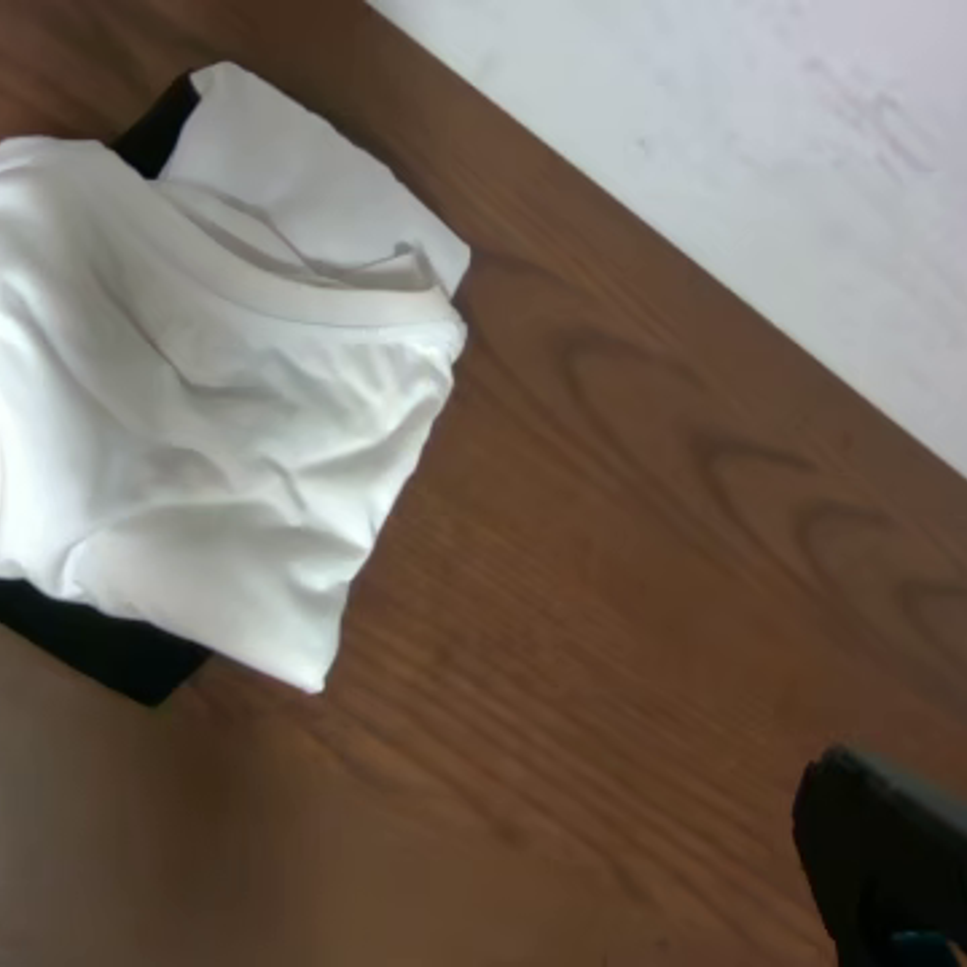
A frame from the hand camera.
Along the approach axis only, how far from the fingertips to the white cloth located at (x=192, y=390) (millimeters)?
236 mm.
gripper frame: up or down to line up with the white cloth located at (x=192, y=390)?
Down.
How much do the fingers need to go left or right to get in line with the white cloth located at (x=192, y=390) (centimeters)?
7.4 cm to the left.
